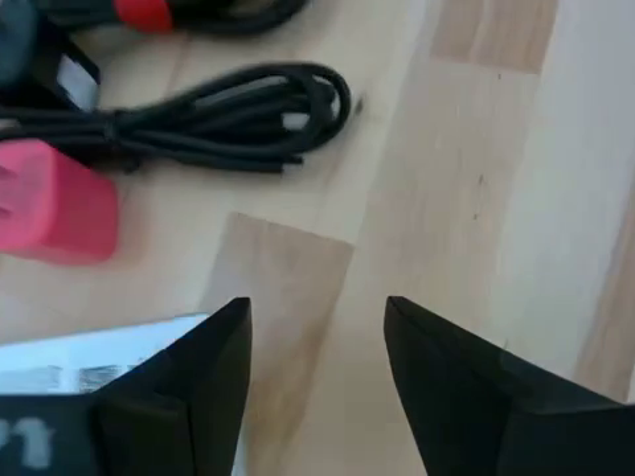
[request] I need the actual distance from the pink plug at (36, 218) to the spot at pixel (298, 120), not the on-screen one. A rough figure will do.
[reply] I get 87 mm.
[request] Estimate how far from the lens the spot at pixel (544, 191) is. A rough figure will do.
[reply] Roughly 139 mm.
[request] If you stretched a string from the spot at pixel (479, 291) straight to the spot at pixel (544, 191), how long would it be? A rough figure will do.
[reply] Looks like 38 mm.
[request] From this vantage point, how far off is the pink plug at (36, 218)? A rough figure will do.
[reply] The camera is 121 mm from the pink plug at (36, 218).
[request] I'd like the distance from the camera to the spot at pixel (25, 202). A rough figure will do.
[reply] Looks like 121 mm.
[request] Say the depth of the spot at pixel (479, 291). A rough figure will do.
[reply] About 135 mm from the camera.
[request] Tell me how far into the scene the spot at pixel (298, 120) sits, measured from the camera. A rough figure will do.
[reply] I'd estimate 144 mm.
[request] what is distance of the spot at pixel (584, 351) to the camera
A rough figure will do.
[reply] About 129 mm from the camera.
